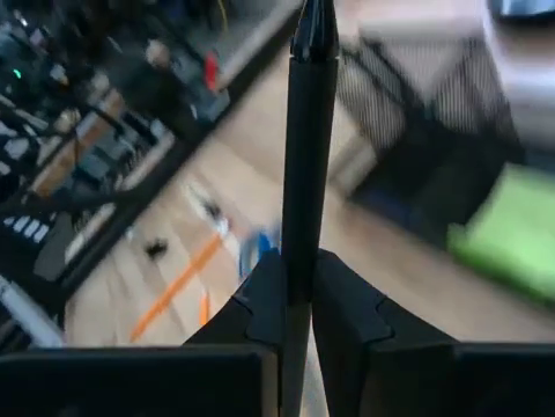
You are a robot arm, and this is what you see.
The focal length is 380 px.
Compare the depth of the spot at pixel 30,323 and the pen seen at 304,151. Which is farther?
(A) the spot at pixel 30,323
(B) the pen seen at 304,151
A
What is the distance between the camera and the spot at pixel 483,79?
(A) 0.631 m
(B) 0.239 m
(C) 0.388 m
B
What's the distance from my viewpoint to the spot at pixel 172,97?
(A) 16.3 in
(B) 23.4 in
B
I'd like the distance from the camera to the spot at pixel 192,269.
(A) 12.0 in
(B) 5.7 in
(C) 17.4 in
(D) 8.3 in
C
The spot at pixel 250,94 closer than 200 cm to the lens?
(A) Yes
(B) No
A
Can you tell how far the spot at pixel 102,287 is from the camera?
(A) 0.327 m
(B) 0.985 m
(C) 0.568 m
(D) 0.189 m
C
